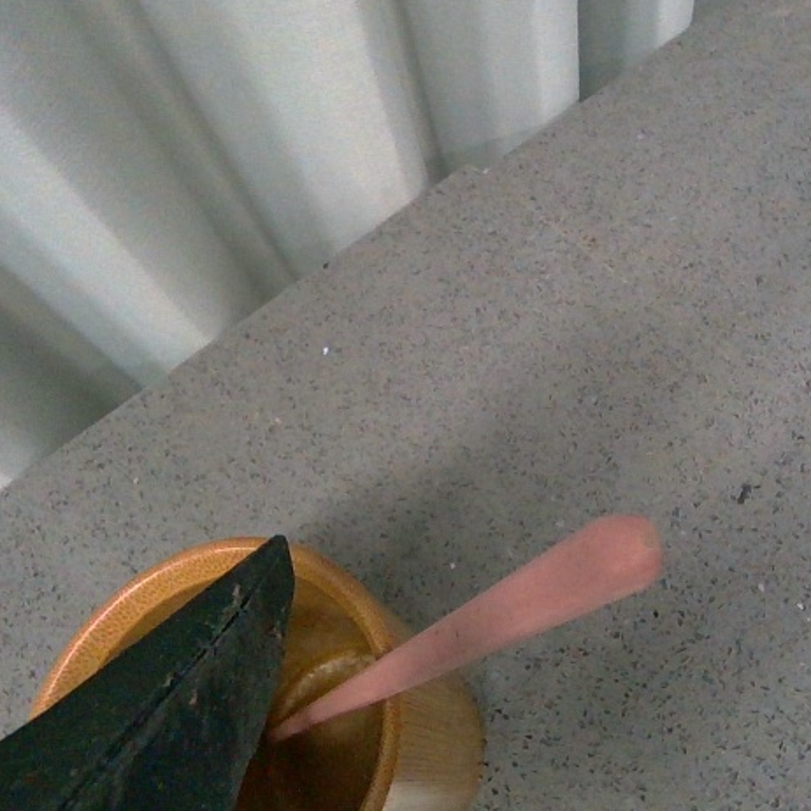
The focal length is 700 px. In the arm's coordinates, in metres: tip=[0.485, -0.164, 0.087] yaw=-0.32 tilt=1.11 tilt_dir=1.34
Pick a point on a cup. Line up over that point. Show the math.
Cup: at (402, 753)
Going straight down, the gripper lands at: (604, 732)
Offset right in the picture ≈ -0.038 m
Offset up in the picture ≈ -0.020 m
Picture right, in the arm's axes = (cos(yaw), sin(yaw)) = (cos(-0.32), sin(-0.32)) = (0.949, -0.315)
Picture up, in the arm's axes = (-sin(yaw), cos(yaw)) = (0.315, 0.949)
Move = offset right * picture right + offset up * picture up = -0.038 * (0.949, -0.315) + (-0.020) * (0.315, 0.949) = (-0.042, -0.007) m
Goal = tip + move = (0.485, -0.164) + (-0.042, -0.007) = (0.443, -0.171) m
Distance to move = sqrt((-0.042)^2 + (-0.007)^2) = 0.043 m
Lined up to begin with (within 0.02 m)? 0.043 >= 0.02, so no
